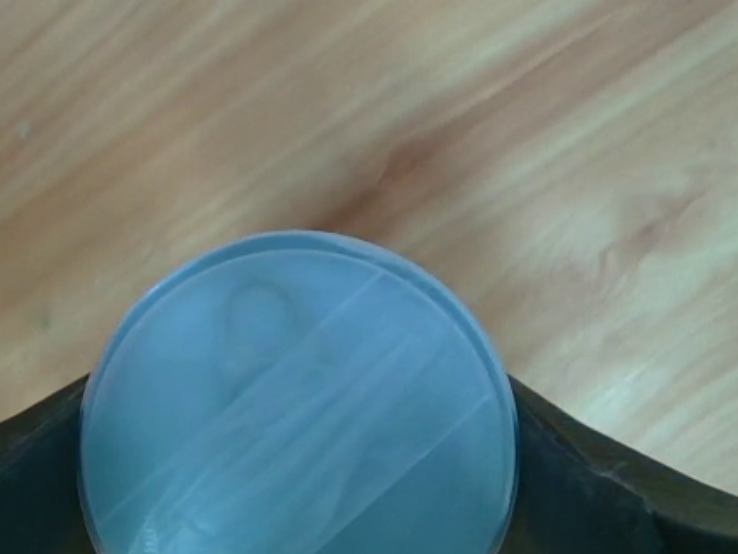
How much distance separates the camera from the spot at x=303, y=164?
A. 12.0 centimeters B. 19.9 centimeters
Answer:
B.
How far does the spot at x=37, y=224 lie from the point of view of this shot?
A. 20.9 centimeters B. 43.4 centimeters
Answer:
A.
Let me check the distance from the spot at x=37, y=224 to the spot at x=440, y=193.
A. 6.3 centimeters B. 12.6 centimeters
Answer:
B.
I'd like the distance from the camera to the spot at x=721, y=231.
A. 4.6 centimeters B. 18.9 centimeters C. 2.3 centimeters D. 9.3 centimeters
Answer:
B.
